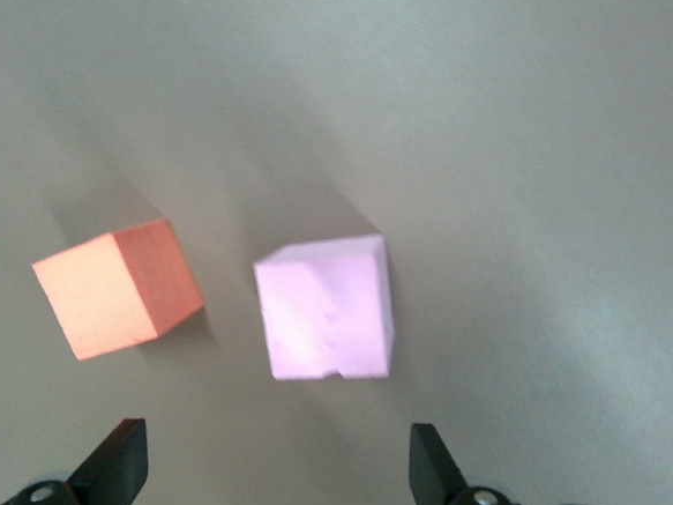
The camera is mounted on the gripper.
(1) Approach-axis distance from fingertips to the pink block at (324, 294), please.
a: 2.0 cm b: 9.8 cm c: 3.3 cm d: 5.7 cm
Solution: d: 5.7 cm
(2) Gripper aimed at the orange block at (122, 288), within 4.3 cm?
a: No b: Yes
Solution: a: No
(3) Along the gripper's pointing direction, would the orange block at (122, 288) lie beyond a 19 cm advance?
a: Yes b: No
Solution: b: No
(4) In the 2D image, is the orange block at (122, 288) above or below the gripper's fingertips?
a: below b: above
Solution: b: above
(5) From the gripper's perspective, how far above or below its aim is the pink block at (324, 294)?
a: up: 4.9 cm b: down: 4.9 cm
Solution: a: up: 4.9 cm
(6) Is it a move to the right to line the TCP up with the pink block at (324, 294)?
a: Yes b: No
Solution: a: Yes
